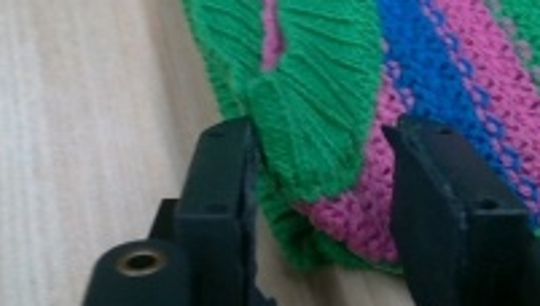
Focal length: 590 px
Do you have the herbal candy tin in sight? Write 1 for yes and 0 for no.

0

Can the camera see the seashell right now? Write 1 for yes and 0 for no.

0

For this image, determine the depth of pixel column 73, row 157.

Approx. 12.9 centimeters.

